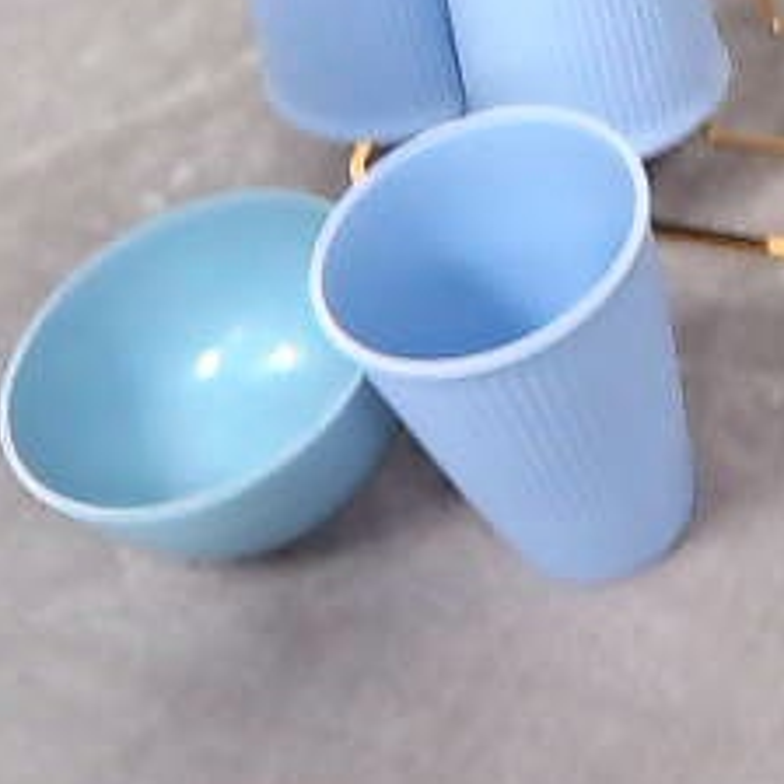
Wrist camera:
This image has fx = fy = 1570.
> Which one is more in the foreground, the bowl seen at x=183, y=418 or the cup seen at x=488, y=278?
the cup
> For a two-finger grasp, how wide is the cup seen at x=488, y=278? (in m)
approximately 0.072 meters
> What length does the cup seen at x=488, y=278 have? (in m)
approximately 0.117 meters
